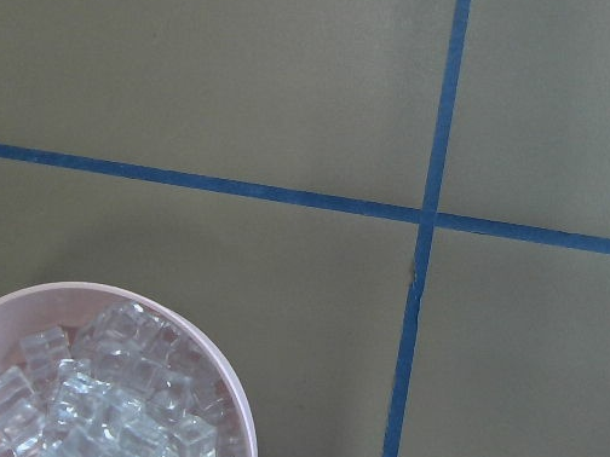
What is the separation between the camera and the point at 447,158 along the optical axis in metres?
0.382

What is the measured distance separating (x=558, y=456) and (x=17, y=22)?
49.9 cm

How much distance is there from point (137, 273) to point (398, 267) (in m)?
0.185

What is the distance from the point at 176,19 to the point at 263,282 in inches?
8.16

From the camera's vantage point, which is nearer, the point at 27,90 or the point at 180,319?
the point at 180,319

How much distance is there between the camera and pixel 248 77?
40.9 cm

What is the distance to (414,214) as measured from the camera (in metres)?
0.381

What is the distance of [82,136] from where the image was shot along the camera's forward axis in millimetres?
423

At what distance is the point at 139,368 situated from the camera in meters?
0.341

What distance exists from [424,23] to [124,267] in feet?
0.907

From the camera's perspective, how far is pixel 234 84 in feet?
1.346

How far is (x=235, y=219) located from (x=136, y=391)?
0.130m

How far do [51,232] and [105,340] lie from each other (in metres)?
0.114

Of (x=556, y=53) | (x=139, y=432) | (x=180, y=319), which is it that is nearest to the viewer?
(x=180, y=319)

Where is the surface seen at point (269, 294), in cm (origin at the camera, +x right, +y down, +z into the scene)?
(-2.5, 4.6, 39.0)

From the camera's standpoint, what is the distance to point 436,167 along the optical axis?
38.2 cm

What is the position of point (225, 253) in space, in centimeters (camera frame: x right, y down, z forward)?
(-5.6, 1.7, 39.8)

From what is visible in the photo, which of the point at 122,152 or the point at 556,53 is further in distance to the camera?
the point at 122,152

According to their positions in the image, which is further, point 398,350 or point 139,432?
point 398,350

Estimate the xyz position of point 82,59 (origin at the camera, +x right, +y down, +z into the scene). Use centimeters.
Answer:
(-16.7, -12.7, 43.0)

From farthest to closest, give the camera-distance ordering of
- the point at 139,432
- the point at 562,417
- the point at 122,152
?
the point at 122,152 > the point at 562,417 > the point at 139,432

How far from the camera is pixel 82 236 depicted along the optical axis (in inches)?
16.33

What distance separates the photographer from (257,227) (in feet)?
1.301
